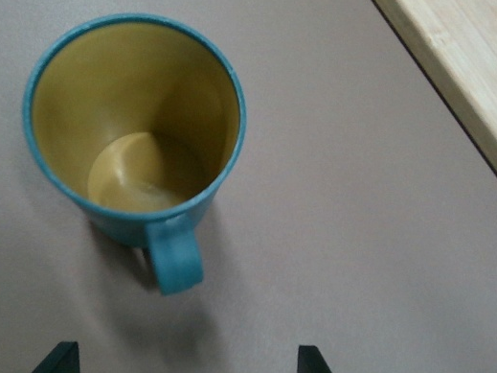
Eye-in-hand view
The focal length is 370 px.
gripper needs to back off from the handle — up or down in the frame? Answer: down
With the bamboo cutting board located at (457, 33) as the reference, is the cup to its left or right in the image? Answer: left
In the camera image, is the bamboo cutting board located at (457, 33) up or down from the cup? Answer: up
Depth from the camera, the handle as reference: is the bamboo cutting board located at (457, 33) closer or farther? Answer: farther
